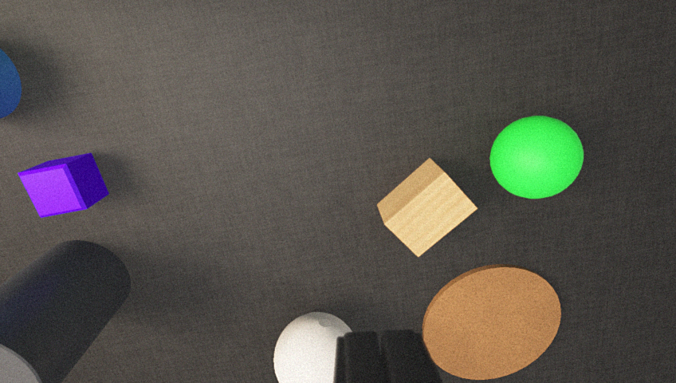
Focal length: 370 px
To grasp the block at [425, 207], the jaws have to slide right.
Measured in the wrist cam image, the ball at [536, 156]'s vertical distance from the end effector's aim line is 2.7 cm up.
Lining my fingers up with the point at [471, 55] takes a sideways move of 6.4 cm right.
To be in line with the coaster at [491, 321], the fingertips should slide 9.8 cm right.
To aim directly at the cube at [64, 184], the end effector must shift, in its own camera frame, up.
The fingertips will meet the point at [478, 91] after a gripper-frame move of 7.1 cm right, 5.4 cm up and 13.5 cm forward.
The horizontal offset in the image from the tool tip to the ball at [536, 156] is 8.6 cm right.
